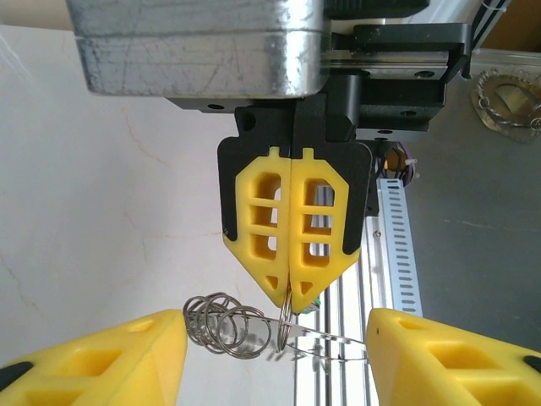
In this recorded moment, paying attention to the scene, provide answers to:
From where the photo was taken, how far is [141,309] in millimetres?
440

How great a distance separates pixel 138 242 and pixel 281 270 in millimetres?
410

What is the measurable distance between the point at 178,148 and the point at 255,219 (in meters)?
0.476

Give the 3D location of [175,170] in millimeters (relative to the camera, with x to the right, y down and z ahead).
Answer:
(-157, -52, 544)

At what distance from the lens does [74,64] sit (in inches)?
25.56

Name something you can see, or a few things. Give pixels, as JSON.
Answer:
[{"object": "keyring", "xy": [226, 325]}]

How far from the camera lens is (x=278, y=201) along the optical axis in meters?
0.117

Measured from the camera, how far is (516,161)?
589mm

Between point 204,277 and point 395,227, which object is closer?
point 204,277

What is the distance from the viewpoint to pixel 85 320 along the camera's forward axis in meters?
0.429

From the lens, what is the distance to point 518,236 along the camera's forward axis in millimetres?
518

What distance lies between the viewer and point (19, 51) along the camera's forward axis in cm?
65.9

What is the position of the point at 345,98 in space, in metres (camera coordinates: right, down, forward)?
(0.023, -0.032, 0.102)

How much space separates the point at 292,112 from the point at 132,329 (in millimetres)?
78

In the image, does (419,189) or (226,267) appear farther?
(419,189)

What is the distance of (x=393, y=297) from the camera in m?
0.464

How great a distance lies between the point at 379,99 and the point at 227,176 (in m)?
0.063

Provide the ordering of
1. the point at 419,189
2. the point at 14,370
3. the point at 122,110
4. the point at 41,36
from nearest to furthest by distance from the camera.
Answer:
the point at 14,370 < the point at 419,189 < the point at 122,110 < the point at 41,36
